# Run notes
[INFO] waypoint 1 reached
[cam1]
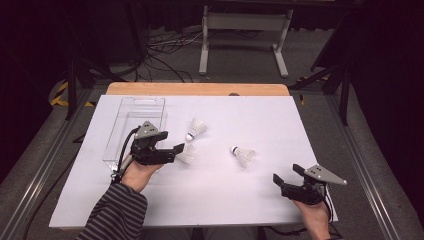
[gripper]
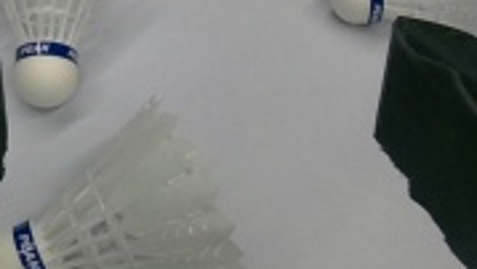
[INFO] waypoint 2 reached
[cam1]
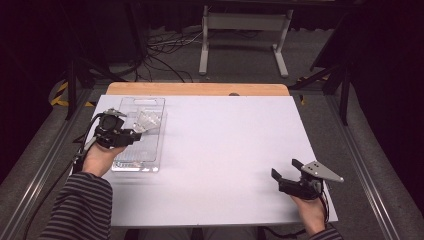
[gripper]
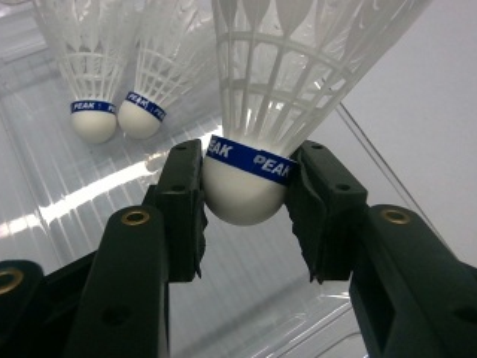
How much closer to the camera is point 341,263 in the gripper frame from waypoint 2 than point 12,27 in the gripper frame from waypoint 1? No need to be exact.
147 millimetres

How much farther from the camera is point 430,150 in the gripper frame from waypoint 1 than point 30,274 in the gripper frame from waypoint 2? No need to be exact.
37 millimetres

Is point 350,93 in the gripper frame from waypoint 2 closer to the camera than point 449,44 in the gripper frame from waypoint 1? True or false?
False

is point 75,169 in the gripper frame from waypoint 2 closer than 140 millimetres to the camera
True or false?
False

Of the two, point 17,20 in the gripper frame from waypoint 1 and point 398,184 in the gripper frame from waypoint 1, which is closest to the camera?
Point 17,20 in the gripper frame from waypoint 1

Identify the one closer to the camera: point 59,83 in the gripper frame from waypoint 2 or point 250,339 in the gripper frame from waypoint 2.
Point 250,339 in the gripper frame from waypoint 2

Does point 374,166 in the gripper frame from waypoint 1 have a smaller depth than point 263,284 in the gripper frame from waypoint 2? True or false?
False

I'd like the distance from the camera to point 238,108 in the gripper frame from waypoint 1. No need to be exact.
260 millimetres

